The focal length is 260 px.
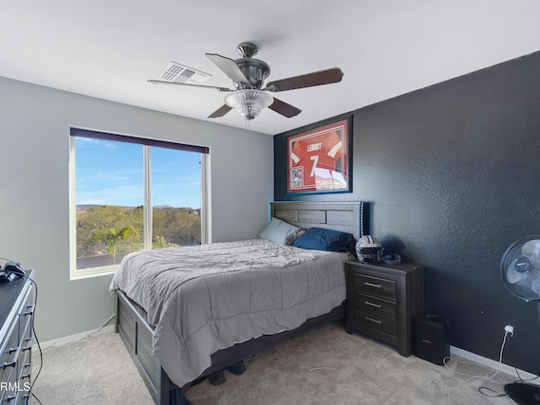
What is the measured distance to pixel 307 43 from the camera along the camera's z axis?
1986 millimetres

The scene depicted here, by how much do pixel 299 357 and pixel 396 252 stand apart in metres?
1.52

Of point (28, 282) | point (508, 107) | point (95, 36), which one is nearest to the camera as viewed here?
point (28, 282)

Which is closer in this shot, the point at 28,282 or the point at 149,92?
the point at 28,282

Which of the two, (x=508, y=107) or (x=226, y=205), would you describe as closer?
(x=508, y=107)

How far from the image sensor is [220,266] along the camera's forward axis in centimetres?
228

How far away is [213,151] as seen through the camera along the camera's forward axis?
12.8ft

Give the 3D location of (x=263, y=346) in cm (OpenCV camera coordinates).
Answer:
(-6, 118, 216)

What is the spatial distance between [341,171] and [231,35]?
2.21 meters

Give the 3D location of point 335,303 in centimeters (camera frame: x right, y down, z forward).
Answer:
(68, 105, 276)

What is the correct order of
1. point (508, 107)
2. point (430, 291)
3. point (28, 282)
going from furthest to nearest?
point (430, 291)
point (508, 107)
point (28, 282)

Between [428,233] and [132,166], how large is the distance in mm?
3502

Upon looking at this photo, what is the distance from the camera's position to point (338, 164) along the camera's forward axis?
141 inches

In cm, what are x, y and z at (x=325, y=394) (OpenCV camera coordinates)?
(40, 138, 191)

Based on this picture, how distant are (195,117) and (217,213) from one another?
55.3 inches

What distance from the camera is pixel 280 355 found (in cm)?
241

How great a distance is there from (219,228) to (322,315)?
1982 millimetres

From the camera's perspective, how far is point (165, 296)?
5.84ft

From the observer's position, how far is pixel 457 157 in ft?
8.24

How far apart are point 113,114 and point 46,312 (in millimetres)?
2206

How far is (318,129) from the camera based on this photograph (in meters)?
3.84

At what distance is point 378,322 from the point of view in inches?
103
